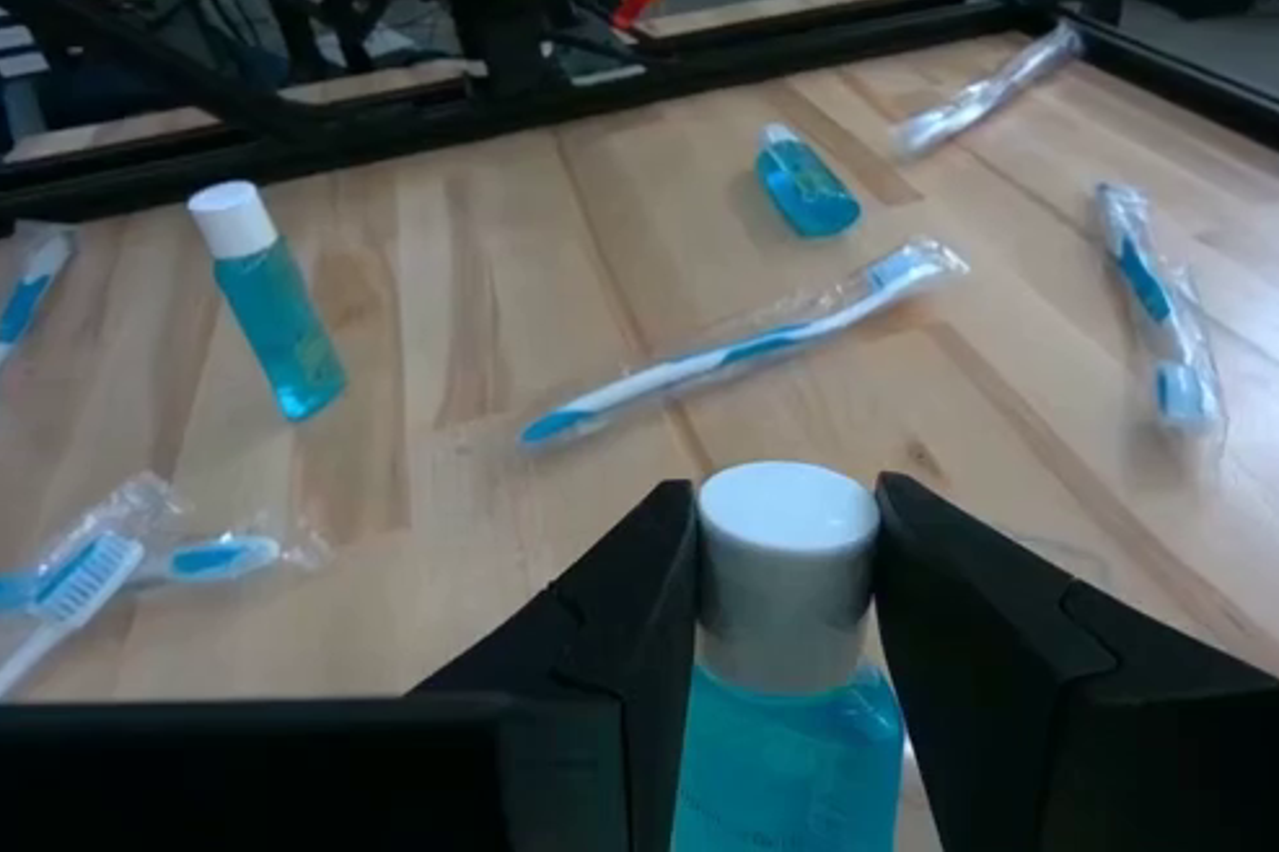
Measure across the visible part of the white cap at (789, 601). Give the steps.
Actual size ≈ 2.8 cm
Endpoints: (789, 464), (789, 692)
Size in the image = 692 - 464 = 228 px
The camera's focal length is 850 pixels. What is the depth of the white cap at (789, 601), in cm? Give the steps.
Depth = focal length × actual size / size in the image = 850 × 2.8 / 228 = 10.4 cm
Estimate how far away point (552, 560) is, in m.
0.269
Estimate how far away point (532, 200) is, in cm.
47.2
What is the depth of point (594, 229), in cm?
43.7
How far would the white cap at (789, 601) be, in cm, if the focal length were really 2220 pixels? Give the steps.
Depth = focal length × actual size / size in the image = 2220 × 2.8 / 228 = 27.3 cm
